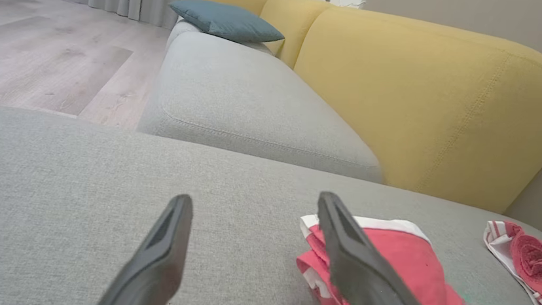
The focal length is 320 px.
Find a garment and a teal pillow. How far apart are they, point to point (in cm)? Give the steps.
Garment: pixel (397, 235), depth: about 26.9 cm
Teal pillow: pixel (222, 19), depth: about 159.6 cm
Offset across the image: about 87.6 cm
Depth offset = 159.6 - 26.9 = 132.7 cm
Straight-line distance = sqrt(offset across the image^2 + depth offset^2) = sqrt(87.6^2 + 132.7^2) = 159.0 cm
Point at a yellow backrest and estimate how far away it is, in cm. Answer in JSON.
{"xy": [451, 98], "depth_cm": 67.3}
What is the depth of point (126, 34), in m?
2.61
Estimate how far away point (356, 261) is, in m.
0.08
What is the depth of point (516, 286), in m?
0.37
